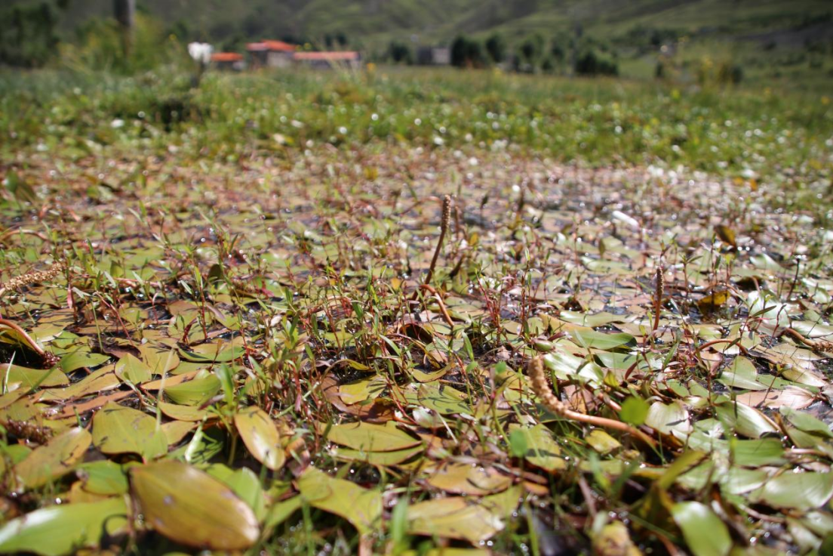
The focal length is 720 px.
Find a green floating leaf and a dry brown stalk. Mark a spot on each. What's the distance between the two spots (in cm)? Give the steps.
Green floating leaf: pixel (193, 507), depth ≈ 37.2 cm
Dry brown stalk: pixel (571, 414), depth ≈ 39.6 cm
Offset in the image plane ≈ 20.5 cm
Depth offset = 39.6 - 37.2 = 2.4 cm
Straight-line distance = sqrt(offset in the image plane^2 + depth offset^2) = sqrt(20.5^2 + 2.4^2) = 20.6 cm
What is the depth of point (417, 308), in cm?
46.6
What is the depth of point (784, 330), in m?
0.46
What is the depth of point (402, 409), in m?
0.42
